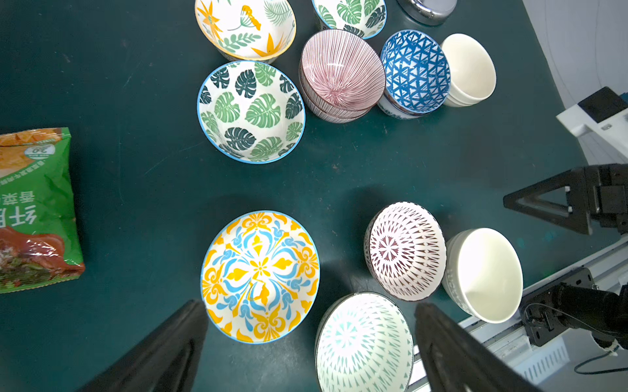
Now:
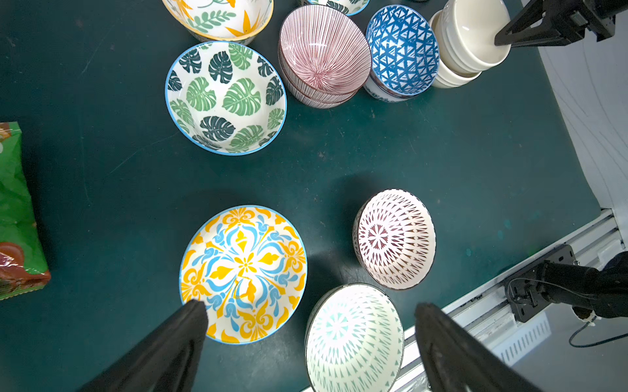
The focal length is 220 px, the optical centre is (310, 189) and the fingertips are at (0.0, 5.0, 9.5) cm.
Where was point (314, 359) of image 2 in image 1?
[323, 366]
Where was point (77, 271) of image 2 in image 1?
[107, 264]
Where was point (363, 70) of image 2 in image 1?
[377, 89]
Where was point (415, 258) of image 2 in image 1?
[425, 271]
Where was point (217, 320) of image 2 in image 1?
[233, 319]
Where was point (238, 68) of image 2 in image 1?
[261, 85]
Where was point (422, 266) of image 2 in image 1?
[432, 279]
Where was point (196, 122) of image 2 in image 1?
[221, 132]
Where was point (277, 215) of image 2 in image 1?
[293, 222]
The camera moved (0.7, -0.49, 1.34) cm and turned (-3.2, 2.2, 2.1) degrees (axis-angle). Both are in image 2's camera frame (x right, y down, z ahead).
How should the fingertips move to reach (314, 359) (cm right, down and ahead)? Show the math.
Match in image 1: (323, 366)
Lens distortion: small
Corrected for the turn = (323, 366) rotated by (3.2, -2.2, -2.1) degrees = (320, 346)
Disparity in y = 346 - 359 = -13 px
Pixels from centre = 346 - 189 = 157 px
Depth = (focal length · move down - pixels from centre · move ahead) / disparity = (220 · (-0.49) - 157 · 1.34) / (-13) = (-107.8 - 210.38) / (-13) = -318.18 / (-13) = 24.5 cm
Right of the camera ≈ 0.4 cm
Down from the camera ≈ 17.7 cm
Offset = (right, down, depth) - fingertips = (0.4, 17.7, 24.5) - (0.0, 5.0, 9.5) = (0.4, 12.7, 15.0) cm
Is that point where the fingertips would close? no
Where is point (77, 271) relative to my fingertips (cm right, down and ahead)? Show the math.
Match in image 1: (107, 264)
Lens distortion: small
Corrected for the turn = (107, 264) rotated by (3.2, -2.2, -2.1) degrees = (98, 261)
Disparity in x = 98 - 77 = 21 px
Pixels from centre = 98 - 310 = -212 px
Depth = (focal length · move right - pixels from centre · move ahead) / disparity = (220 · 0.7 - (-212) · 1.34) / 21 = (154 - (-284.08)) / 21 = 438.08 / 21 = 20.9 cm
Right of the camera ≈ -22.3 cm
Down from the camera ≈ 7.3 cm
Offset = (right, down, depth) - fingertips = (-22.3, 7.3, 20.9) - (0.0, 5.0, 9.5) = (-22.3, 2.3, 11.4) cm
Is that point where the fingertips would close? no
